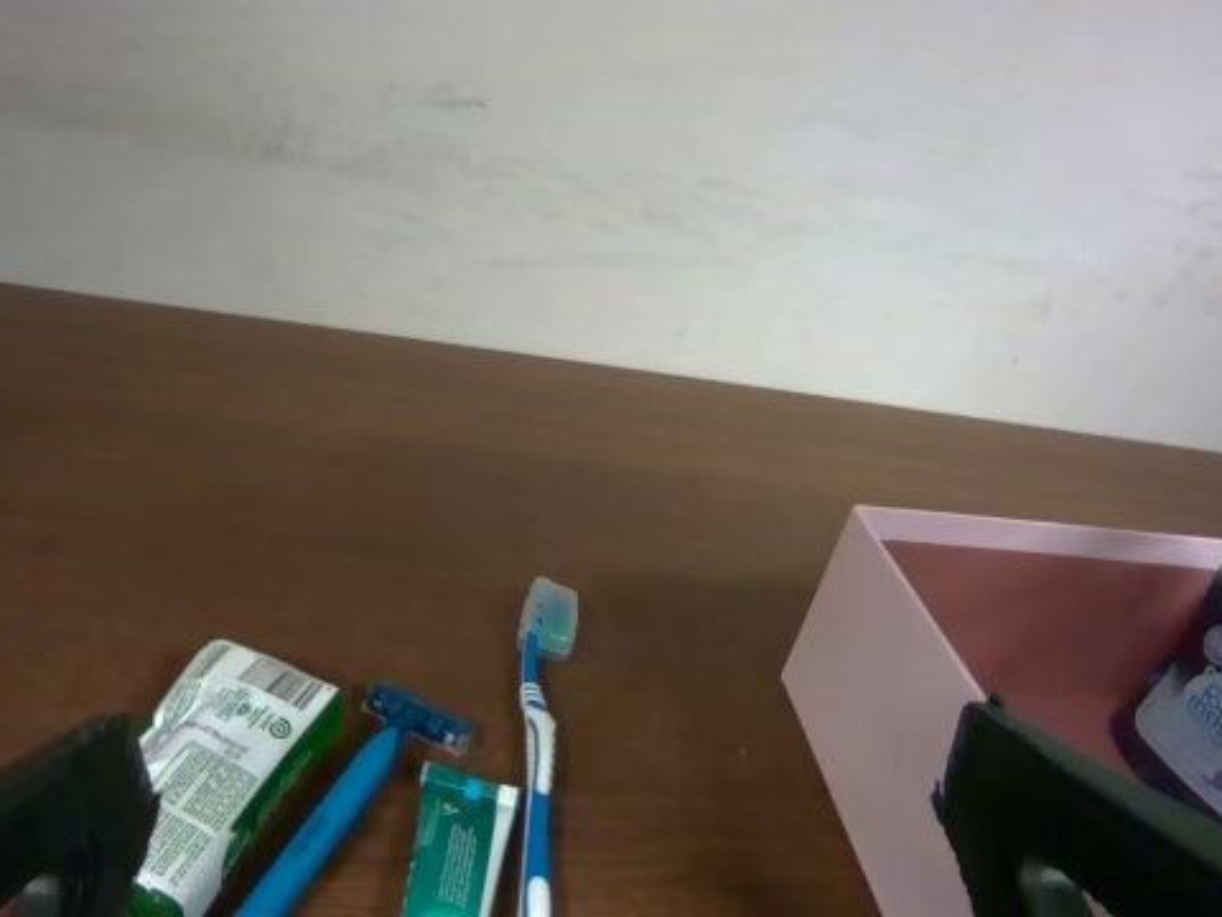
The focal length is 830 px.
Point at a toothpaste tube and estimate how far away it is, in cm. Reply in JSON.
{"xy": [464, 824], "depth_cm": 26.5}
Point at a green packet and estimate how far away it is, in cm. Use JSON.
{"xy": [250, 714], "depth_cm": 26.2}
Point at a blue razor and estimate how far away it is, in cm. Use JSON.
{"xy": [413, 717], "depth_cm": 30.0}
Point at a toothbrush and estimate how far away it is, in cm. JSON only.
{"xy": [548, 615], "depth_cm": 35.6}
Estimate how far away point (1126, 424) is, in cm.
67.8
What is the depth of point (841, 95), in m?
0.54
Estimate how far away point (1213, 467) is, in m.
0.67
